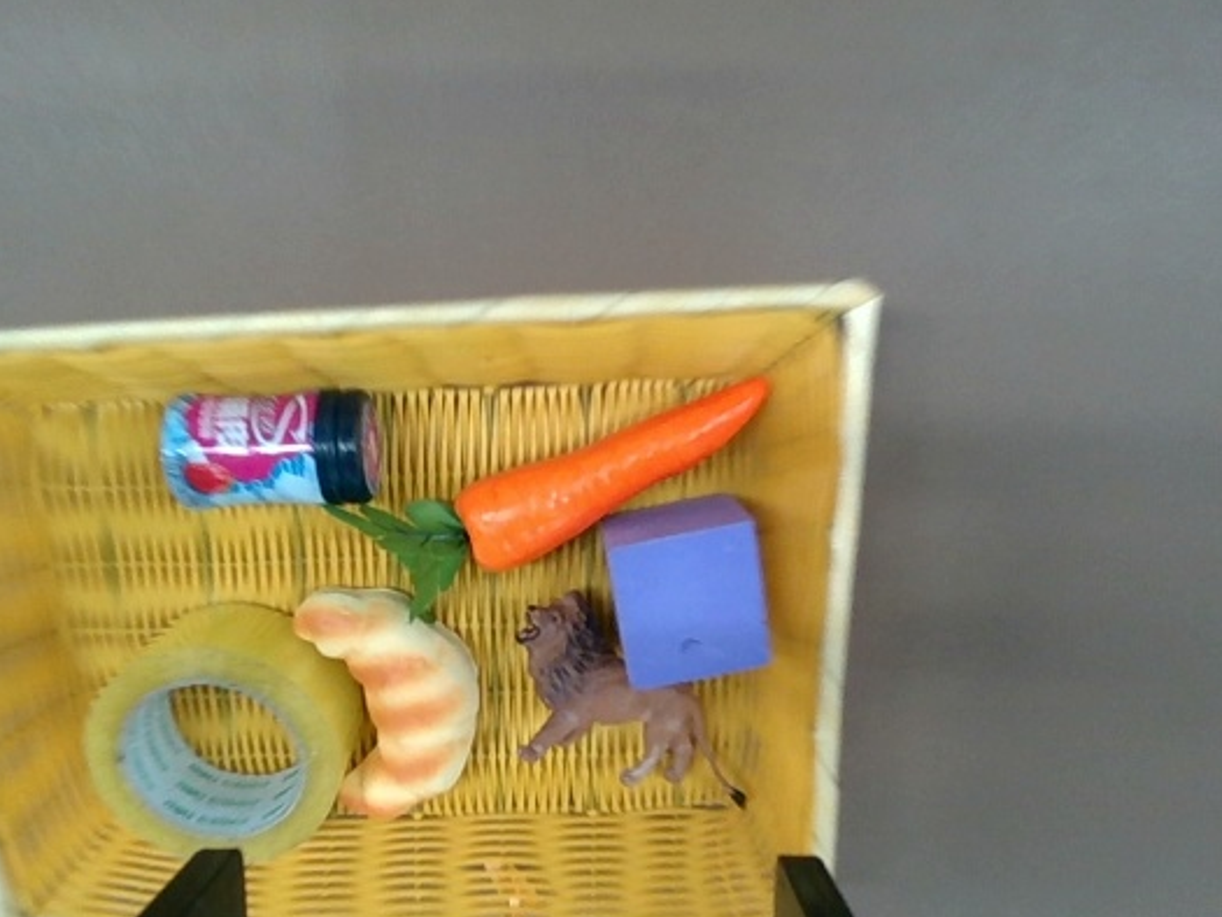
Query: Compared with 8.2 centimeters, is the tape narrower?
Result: no
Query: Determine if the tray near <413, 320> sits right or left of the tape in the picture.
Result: right
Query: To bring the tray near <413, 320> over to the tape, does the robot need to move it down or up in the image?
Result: down
